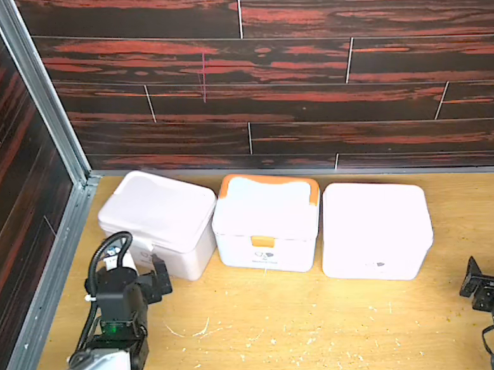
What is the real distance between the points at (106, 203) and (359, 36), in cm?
62.2
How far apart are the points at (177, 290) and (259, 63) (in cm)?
52.1
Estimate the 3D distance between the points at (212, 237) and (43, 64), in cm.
53.3
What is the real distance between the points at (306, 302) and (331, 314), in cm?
6.0
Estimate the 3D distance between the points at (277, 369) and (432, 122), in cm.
68.3
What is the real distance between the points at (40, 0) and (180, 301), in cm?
66.2
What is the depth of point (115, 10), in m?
0.901
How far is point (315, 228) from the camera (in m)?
0.948
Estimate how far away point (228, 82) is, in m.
1.031
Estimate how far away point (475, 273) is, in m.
0.823
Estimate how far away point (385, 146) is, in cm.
118.5
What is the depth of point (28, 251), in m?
1.032
